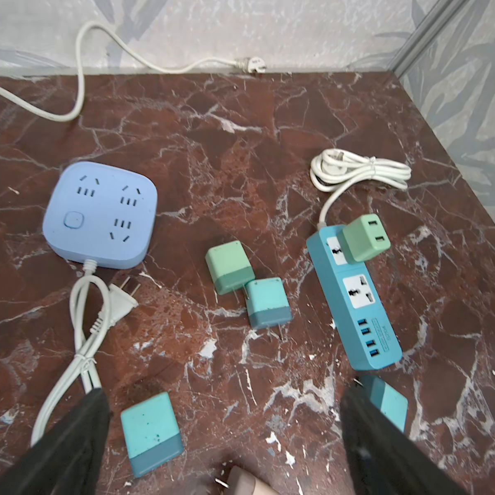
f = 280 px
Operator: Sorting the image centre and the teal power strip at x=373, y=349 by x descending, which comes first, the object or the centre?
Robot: the object
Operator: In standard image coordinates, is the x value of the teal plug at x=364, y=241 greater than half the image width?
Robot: yes
